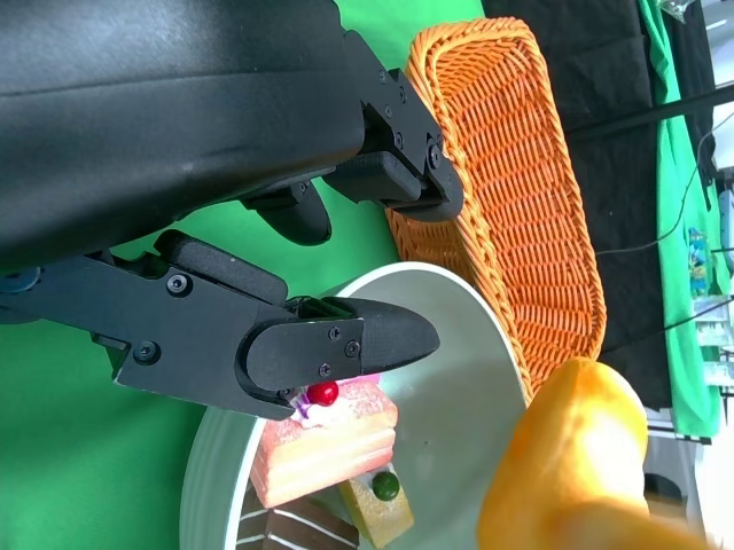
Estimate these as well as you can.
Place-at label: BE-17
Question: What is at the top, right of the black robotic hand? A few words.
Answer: An orange woven basket

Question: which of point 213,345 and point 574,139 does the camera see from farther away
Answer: point 574,139

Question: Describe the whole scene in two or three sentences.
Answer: A black robotic hand reaches over a pale round container holding toy-like cake pieces, on a green surface. An orange woven basket sits beside it, and a blurry yellow-orange object is close to the camera at the lower right. Black and green cloth, cables and other items are in the background.

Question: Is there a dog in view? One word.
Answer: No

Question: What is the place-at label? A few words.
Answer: BE-17

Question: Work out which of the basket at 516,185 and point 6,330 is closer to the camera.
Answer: point 6,330

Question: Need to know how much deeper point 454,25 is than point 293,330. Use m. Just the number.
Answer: 0.160

